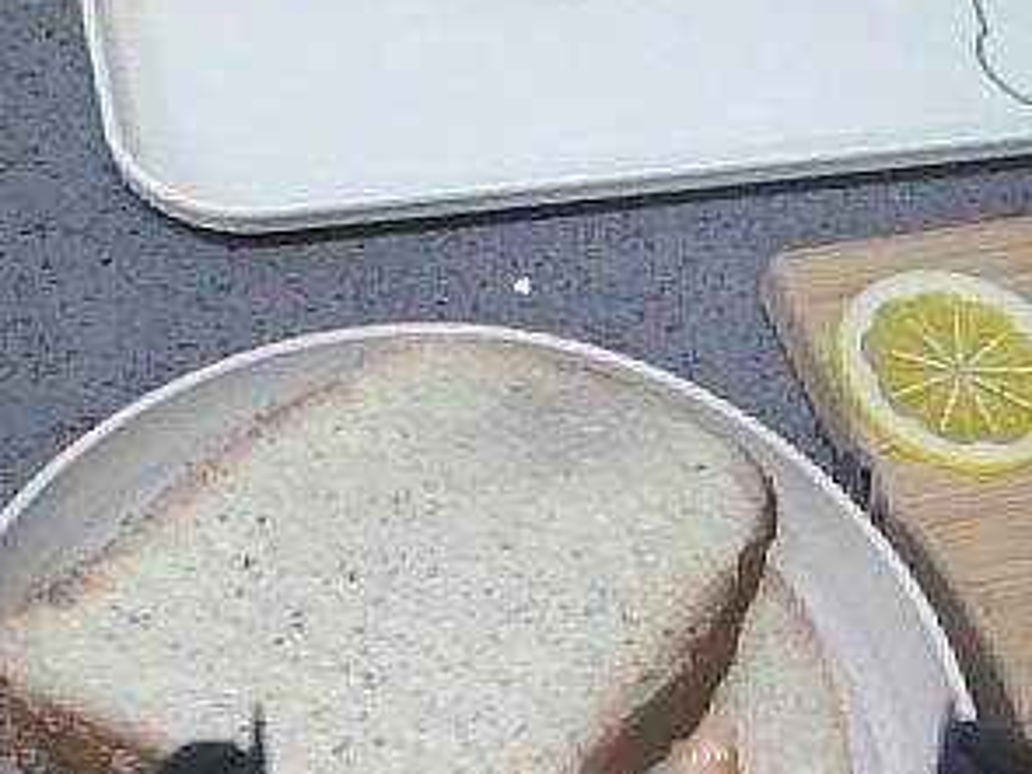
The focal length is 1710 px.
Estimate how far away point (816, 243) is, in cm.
44.4
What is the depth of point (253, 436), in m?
0.335
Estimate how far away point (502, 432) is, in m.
0.343
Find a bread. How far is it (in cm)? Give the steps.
Location: (474, 562)
Edges: (168, 488), (654, 758)
Apparent span = sqrt((654 - 168)^2 + (758 - 488)^2) = 556 px
Physical span ≈ 10.4 cm
Depth = focal length * physical span / apparent span = 1710 * 10.4 / 556 = 32.0 cm
